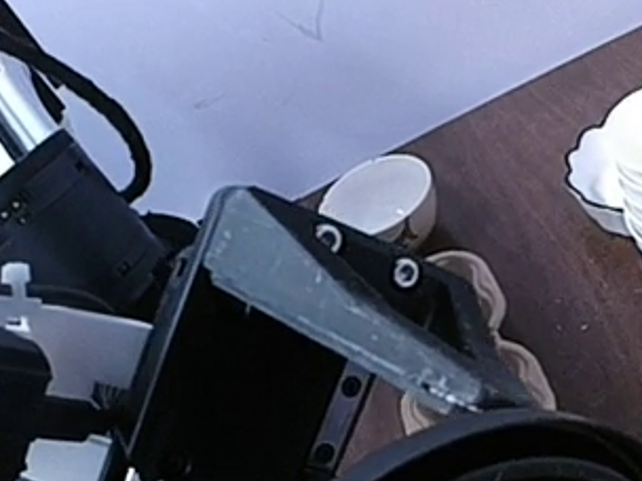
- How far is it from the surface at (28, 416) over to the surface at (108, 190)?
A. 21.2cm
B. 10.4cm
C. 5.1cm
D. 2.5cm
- B
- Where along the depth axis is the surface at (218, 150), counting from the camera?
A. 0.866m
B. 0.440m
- A
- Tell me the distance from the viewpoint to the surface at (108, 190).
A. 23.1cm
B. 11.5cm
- A
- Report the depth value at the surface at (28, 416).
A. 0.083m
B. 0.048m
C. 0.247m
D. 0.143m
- D
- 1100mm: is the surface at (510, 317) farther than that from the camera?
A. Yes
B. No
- B
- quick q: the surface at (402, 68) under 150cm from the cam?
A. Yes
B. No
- A
